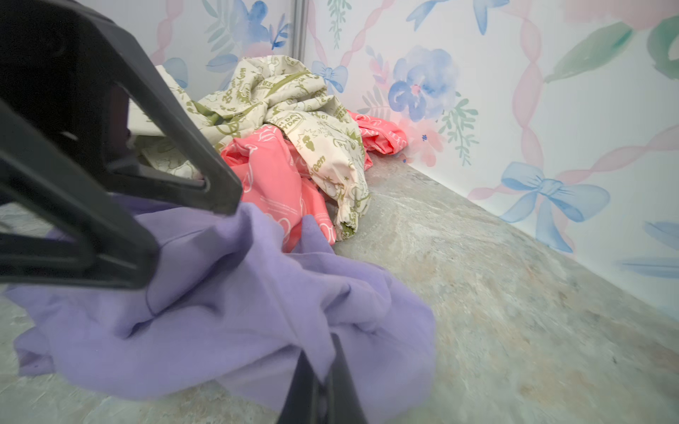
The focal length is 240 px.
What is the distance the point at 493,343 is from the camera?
0.891 feet

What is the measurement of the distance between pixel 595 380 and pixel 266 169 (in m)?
0.416

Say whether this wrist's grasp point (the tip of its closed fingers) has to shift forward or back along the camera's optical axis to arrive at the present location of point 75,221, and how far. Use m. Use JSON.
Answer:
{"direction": "back", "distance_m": 0.043}

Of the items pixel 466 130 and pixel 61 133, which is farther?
pixel 466 130

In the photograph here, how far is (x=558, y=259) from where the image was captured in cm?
39.5

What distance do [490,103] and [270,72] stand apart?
17.59 inches

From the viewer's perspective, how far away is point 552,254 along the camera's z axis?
15.76 inches

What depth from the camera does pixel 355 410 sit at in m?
0.063

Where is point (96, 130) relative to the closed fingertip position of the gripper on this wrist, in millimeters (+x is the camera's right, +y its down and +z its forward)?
(-92, -82, 4)

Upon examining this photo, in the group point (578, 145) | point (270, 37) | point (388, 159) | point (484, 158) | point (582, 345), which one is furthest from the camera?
point (270, 37)

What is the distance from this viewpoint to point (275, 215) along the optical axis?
0.815 ft

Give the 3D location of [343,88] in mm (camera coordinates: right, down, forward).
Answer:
(62, -318, 656)

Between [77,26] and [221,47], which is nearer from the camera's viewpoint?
[77,26]

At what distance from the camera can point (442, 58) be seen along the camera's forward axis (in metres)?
0.469

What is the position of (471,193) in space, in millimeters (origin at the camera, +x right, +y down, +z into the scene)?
(322, -37, 509)

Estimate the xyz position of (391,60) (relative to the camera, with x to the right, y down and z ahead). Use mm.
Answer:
(159, -322, 541)

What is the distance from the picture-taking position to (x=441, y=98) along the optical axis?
49.4 cm

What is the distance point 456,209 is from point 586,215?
0.627 ft

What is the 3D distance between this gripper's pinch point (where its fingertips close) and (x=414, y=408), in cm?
18.8

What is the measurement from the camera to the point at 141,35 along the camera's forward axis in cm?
47.7

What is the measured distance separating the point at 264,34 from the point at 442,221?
63.3cm

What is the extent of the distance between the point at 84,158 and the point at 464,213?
0.511 metres

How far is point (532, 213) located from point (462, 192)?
12.3 cm

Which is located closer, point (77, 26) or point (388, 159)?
point (77, 26)

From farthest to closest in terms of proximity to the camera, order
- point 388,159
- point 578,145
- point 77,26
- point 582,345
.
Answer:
point 388,159 > point 578,145 > point 582,345 > point 77,26

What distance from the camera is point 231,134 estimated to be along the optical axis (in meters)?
0.335

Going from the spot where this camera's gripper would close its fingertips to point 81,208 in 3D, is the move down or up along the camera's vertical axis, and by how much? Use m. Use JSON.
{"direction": "up", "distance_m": 0.051}
